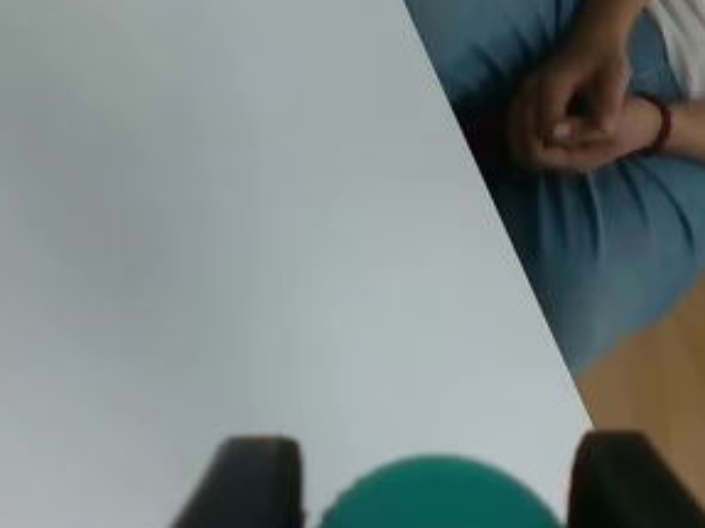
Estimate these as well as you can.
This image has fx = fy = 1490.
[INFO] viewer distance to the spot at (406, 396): 56.1 centimeters.
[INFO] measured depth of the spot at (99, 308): 45.1 centimeters.
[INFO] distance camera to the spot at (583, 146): 109.7 centimeters.
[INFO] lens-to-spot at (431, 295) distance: 59.5 centimeters.
